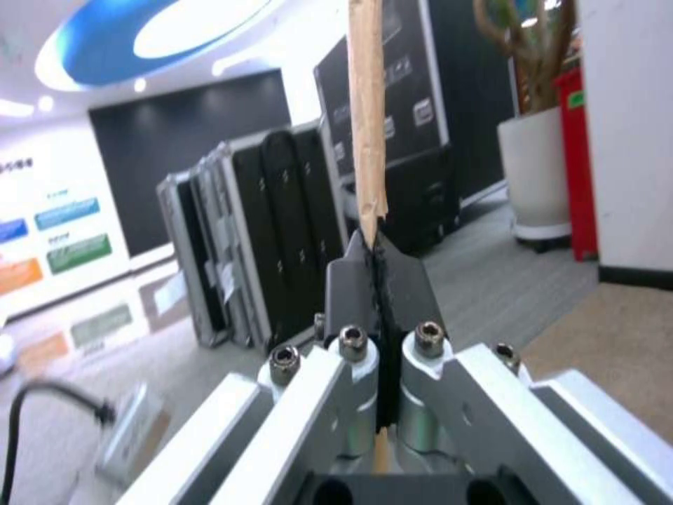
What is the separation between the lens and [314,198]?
4.554 feet

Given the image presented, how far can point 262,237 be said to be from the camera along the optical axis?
1.297 m

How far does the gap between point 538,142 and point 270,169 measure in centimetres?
107.4

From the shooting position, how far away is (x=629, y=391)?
667 millimetres

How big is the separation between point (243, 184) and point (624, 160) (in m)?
1.211

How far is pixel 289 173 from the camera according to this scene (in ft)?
4.390

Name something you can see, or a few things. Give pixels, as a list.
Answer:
- stick (367, 113)

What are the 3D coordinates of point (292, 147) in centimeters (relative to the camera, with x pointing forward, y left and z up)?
(134.2, 16.6, 31.2)

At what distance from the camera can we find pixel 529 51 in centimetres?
141.7

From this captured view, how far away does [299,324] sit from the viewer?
137.0cm

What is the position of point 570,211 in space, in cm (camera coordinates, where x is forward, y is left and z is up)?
(132.4, -92.5, 12.5)

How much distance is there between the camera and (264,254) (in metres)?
1.303

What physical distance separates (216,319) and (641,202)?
1.641 m

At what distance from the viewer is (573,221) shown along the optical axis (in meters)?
1.252

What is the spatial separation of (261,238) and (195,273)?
50.1 cm
